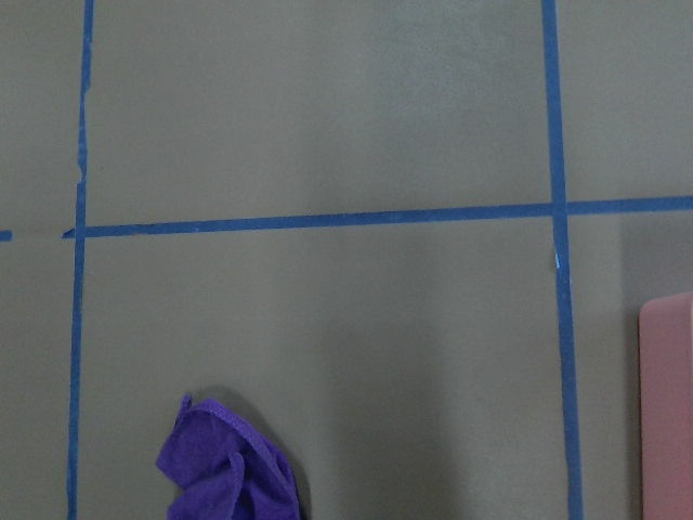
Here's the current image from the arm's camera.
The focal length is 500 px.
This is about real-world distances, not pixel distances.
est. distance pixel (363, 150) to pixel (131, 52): 233 mm
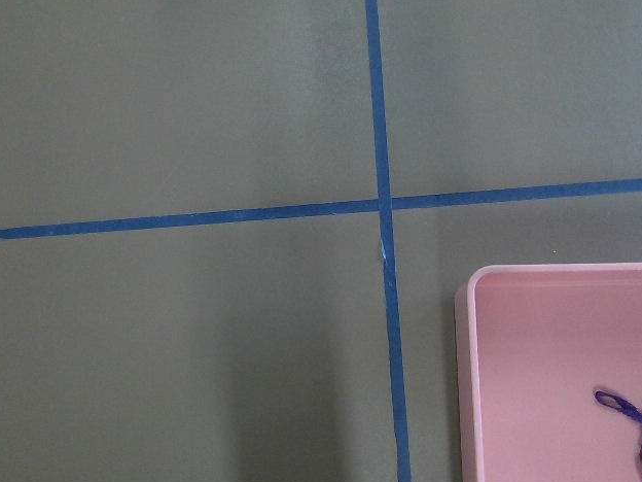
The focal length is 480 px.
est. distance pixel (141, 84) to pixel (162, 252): 150 mm
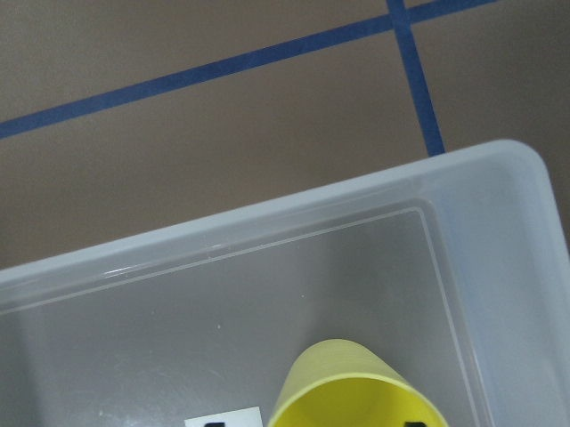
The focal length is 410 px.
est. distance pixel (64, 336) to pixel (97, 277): 42 mm
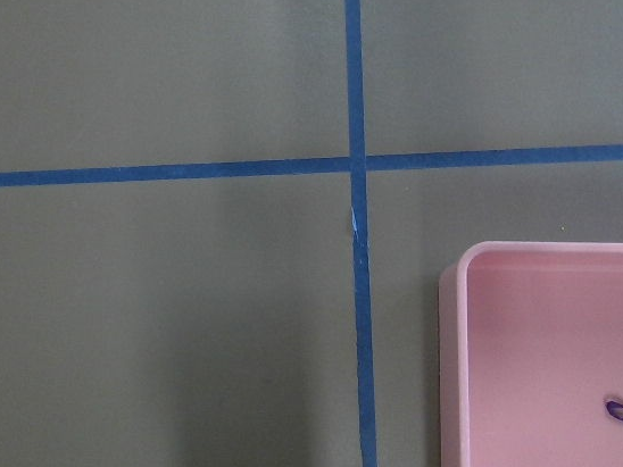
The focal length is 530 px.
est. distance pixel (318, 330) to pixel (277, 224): 74 mm
